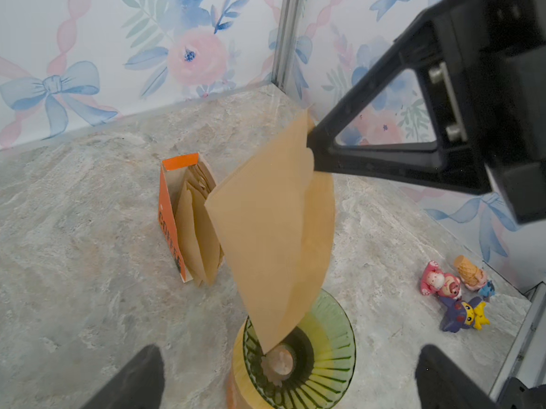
(1) Report the distance the brown paper coffee filter seen at (274,233) lies ahead of the fingertips along the gripper's heading. Measure in centimetres.
Solution: 8.4
